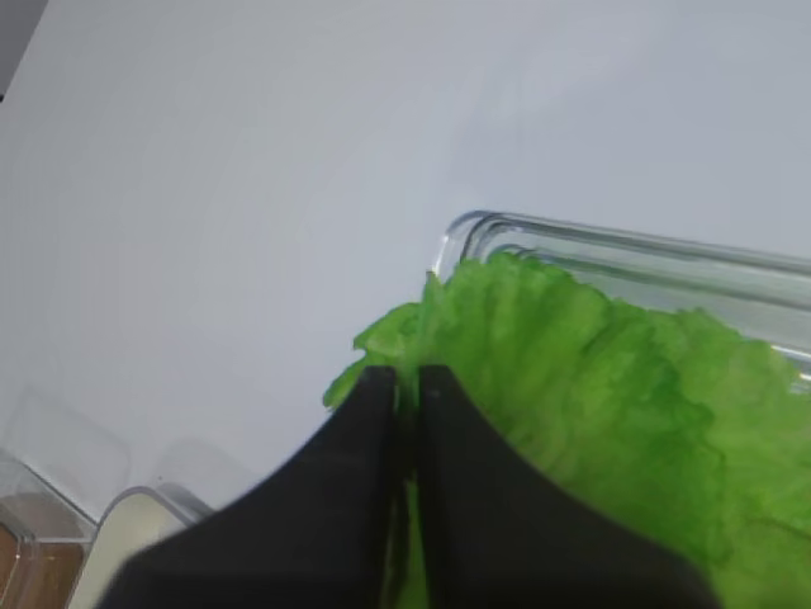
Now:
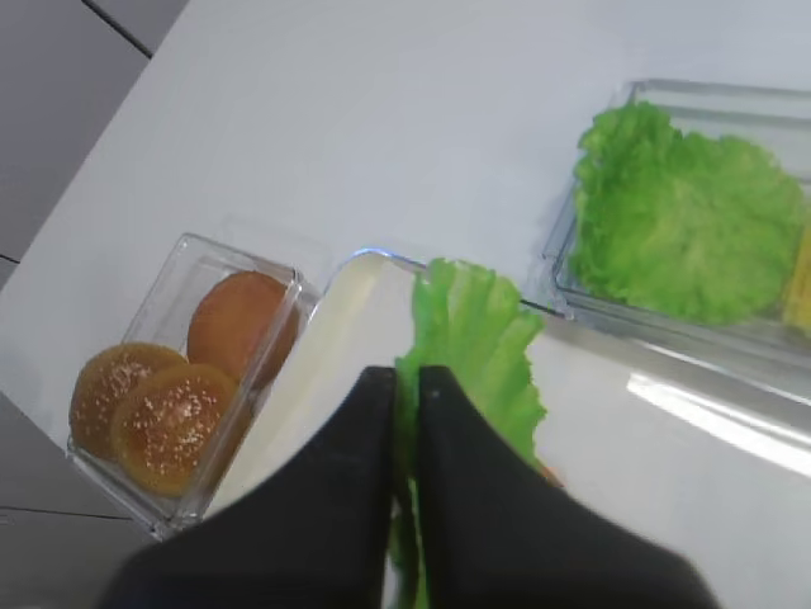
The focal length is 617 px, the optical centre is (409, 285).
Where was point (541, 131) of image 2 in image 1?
[395, 259]
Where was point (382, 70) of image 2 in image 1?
[200, 161]
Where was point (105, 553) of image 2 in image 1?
out of view
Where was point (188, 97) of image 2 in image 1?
[8, 209]
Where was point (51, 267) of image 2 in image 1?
out of view
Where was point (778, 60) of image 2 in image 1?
[776, 111]
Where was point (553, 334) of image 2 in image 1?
out of view
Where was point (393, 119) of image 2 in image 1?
[211, 239]
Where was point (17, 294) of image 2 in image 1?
out of view
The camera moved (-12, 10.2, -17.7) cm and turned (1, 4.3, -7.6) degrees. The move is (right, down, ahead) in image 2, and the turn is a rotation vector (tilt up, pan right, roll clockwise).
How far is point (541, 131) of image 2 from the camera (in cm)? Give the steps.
Same point in image 1: (395, 259)
Lens distortion: small
Without the rotation = (395, 259) rotated by (-1, -4.3, 7.6) degrees = (352, 265)
Parallax in x = 352 - 541 = -189 px
Pixels from centre = 352 - 409 = -57 px
Depth = (focal length * move right - pixels from centre * move ahead) / parallax = (617 * (-12) - (-57) * (-17.7)) / (-189) = (-7404 - 1008.9) / (-189) = -8412.9 / (-189) = 44.5 cm
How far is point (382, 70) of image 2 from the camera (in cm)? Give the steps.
Same point in image 1: (200, 161)
Lens distortion: small
Without the rotation = (200, 161) rotated by (-1, -4.3, 7.6) degrees = (166, 139)
Parallax in x = 166 - 382 = -216 px
Pixels from centre = 166 - 409 = -243 px
Depth = (focal length * move right - pixels from centre * move ahead) / parallax = (617 * (-12) - (-243) * (-17.7)) / (-216) = (-7404 - 4301.1) / (-216) = -11705.1 / (-216) = 54.2 cm
